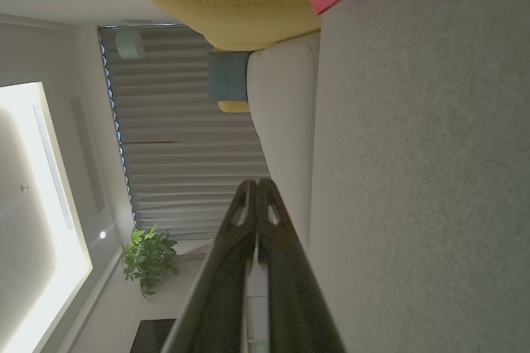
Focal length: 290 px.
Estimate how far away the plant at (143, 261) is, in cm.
359.8
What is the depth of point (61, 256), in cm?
320.1
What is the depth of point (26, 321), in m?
2.44
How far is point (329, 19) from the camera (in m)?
0.33
